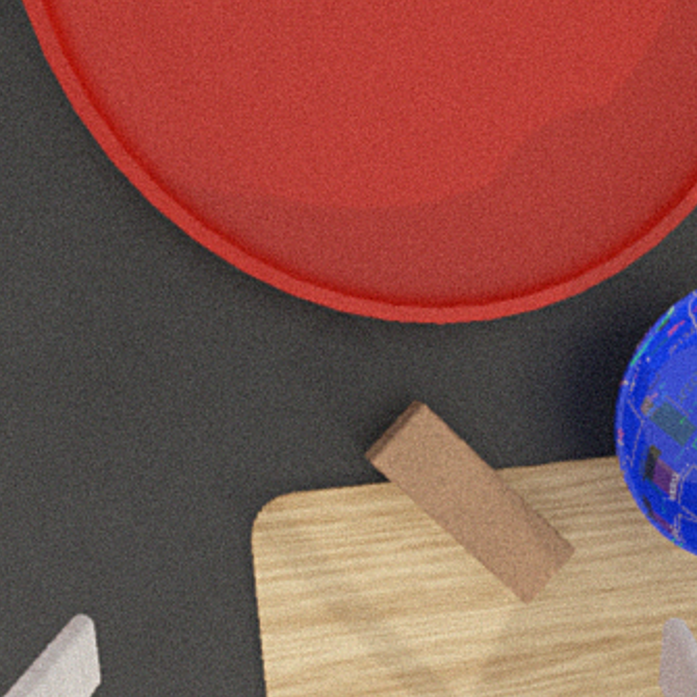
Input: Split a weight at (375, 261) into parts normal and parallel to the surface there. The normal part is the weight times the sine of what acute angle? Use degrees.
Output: 67
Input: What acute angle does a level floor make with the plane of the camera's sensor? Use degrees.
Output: 7
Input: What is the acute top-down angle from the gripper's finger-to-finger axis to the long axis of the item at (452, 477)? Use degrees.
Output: 44
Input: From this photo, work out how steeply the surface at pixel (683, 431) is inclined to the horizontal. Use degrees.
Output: 0
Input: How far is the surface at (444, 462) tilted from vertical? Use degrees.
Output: 90
